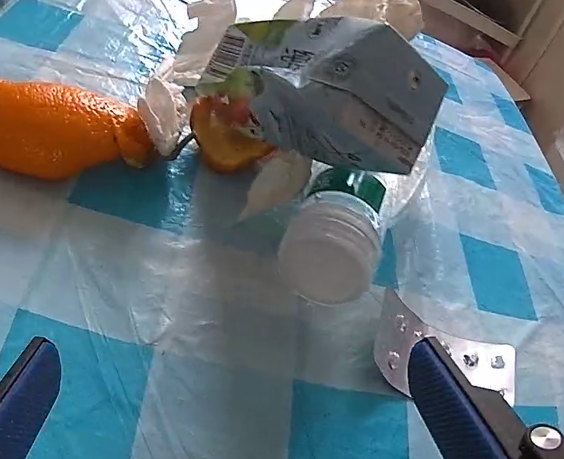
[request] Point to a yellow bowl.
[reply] Not in this picture
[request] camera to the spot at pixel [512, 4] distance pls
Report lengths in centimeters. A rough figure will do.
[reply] 111 centimeters
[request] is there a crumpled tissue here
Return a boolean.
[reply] True
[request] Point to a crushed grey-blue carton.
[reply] [363, 101]
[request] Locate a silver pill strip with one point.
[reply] [482, 360]
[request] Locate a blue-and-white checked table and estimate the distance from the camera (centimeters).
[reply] [119, 298], 17 centimeters
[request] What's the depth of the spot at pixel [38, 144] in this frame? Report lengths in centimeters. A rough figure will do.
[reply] 17 centimeters
